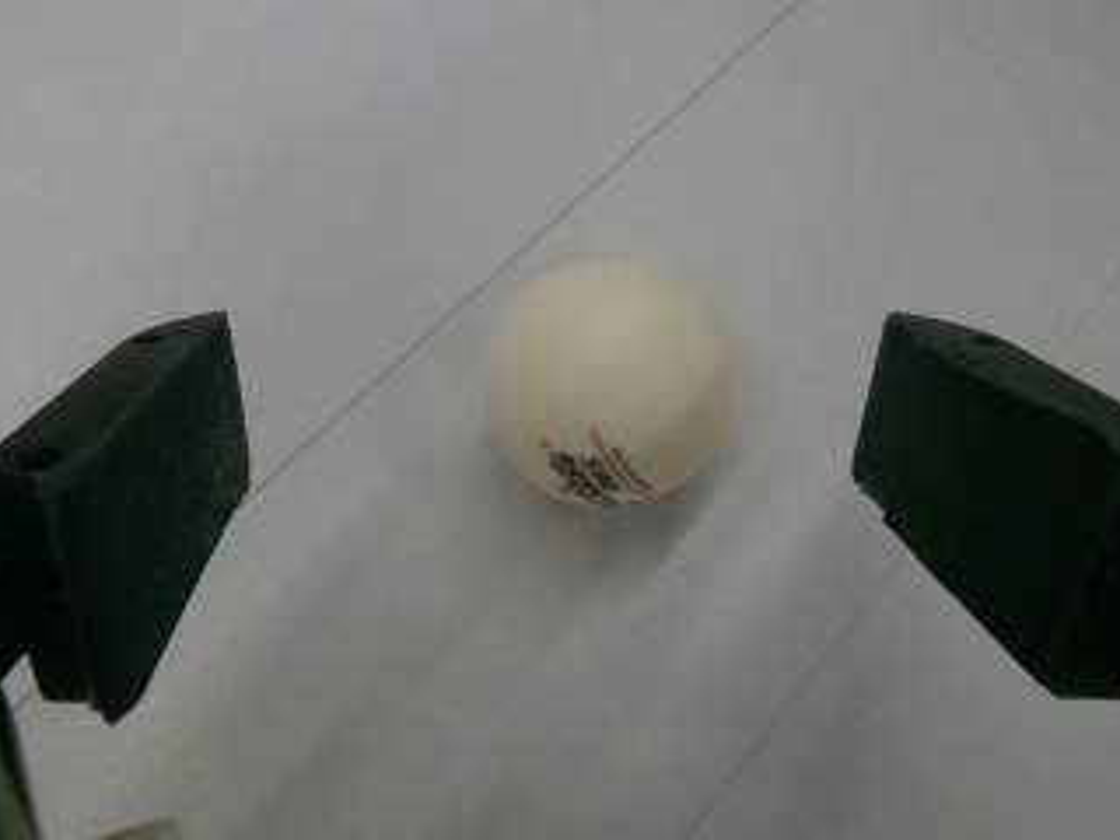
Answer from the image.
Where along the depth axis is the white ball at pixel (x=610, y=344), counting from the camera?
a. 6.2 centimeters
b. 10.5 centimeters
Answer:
b. 10.5 centimeters
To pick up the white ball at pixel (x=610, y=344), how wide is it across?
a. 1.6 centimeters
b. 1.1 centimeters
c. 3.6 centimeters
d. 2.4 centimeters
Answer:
c. 3.6 centimeters
